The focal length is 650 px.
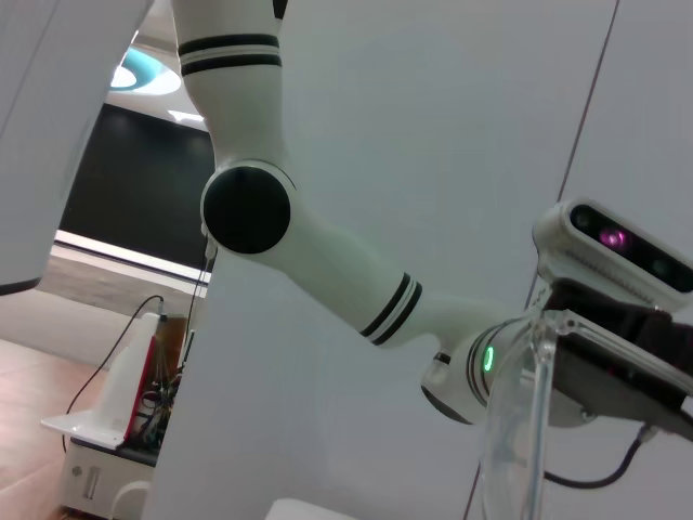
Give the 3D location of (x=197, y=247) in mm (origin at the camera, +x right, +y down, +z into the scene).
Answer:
(-939, -87, 3952)

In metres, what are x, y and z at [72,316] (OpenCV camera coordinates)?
(-1.513, 0.295, 3.556)

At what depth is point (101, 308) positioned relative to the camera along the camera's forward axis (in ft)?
12.256

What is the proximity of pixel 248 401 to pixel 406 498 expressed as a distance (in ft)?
0.724

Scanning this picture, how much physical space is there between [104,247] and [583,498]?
3729 mm

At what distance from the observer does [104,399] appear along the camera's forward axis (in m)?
1.913

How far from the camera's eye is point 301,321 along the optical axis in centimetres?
79.6

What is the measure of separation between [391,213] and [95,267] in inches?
151.53

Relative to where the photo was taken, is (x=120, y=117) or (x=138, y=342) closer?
(x=138, y=342)

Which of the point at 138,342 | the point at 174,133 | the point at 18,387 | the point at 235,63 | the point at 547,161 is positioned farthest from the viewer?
the point at 174,133

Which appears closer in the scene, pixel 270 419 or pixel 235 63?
pixel 235 63

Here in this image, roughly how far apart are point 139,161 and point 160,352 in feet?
7.699

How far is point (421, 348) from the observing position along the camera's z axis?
2.556 feet

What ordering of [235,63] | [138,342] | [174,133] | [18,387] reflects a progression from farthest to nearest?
[174,133]
[18,387]
[138,342]
[235,63]

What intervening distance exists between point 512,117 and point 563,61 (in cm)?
8.6

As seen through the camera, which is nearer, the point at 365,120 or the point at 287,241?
the point at 287,241

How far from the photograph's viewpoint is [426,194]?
0.777 m

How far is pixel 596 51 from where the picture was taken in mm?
762

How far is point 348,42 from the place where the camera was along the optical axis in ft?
2.580

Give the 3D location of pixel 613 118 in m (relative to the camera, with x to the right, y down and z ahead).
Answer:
(0.297, -0.164, 0.757)

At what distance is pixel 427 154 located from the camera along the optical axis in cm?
77.7

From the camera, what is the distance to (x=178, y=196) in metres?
3.953

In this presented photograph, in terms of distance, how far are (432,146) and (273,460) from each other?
16.62 inches
